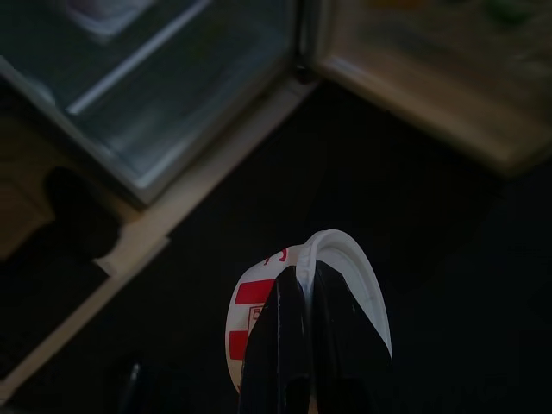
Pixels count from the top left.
Input: Is pixel x=169, y=162 or is the white cup at x=366, y=292 the farther one from the camera?
Output: pixel x=169, y=162
Input: Is pixel x=251, y=310 or is pixel x=404, y=106 the farther one from the camera?
Output: pixel x=404, y=106
Input: what is distance between the white cup at x=366, y=292 and pixel x=251, y=310
Roughly is fine.
Output: ~6 centimetres
Input: Let me know the depth of pixel x=408, y=105. Roughly is fine.
Output: ~59 centimetres
Input: Pixel x=161, y=178 — depth? Roughly is fine.
Output: ~58 centimetres
